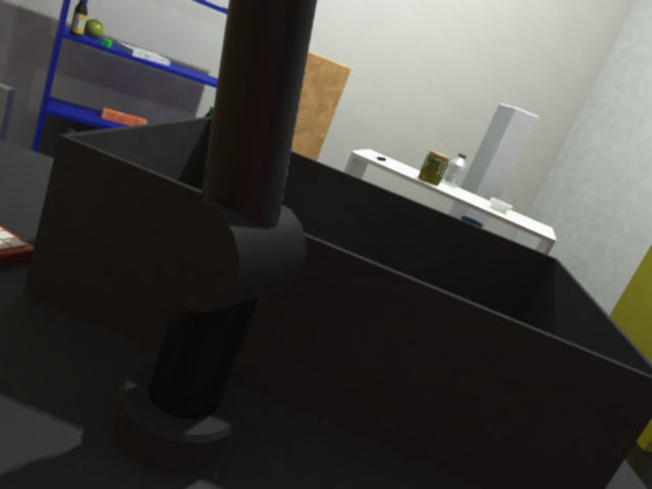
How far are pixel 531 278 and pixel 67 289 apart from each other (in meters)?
0.669

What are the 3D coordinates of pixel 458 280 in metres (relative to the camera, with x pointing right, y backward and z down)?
(0.214, -0.909, 0.058)

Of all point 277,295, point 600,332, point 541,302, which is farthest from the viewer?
point 541,302

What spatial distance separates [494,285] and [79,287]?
619 millimetres

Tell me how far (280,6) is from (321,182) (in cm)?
54.1

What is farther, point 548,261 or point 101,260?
point 548,261

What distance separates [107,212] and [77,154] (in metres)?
0.059

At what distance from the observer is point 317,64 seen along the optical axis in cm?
213.5

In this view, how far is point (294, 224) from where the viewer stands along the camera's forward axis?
431mm

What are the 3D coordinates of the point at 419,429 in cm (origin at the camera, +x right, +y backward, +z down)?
(9.1, -54.8, 18.0)

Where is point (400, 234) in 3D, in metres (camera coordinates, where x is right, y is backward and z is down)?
(0.120, -0.903, -0.015)

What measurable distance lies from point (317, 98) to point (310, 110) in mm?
54

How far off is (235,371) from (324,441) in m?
0.110

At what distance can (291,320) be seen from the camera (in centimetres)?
53.7

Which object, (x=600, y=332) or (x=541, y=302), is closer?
(x=600, y=332)

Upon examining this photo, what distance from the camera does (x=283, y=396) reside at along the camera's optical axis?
56.0 cm

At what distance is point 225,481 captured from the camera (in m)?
0.439

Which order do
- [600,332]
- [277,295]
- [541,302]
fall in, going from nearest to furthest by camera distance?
[277,295]
[600,332]
[541,302]

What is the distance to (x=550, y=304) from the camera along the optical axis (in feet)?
2.705

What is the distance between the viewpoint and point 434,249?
90.1 centimetres

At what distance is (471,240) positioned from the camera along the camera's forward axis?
35.02 inches

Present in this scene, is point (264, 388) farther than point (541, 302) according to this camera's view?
No

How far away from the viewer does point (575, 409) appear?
0.520 metres
